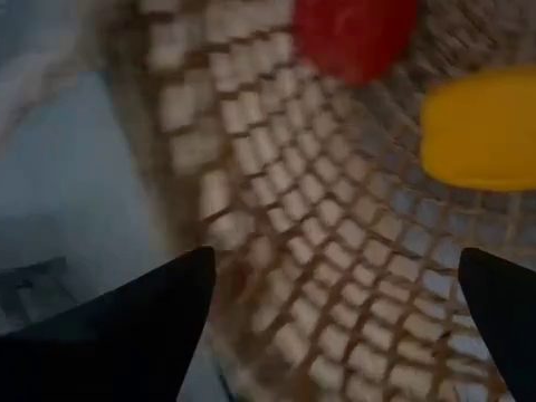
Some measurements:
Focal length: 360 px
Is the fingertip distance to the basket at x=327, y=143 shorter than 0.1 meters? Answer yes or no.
no
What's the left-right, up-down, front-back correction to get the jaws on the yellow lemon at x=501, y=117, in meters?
right by 0.094, up by 0.033 and forward by 0.106
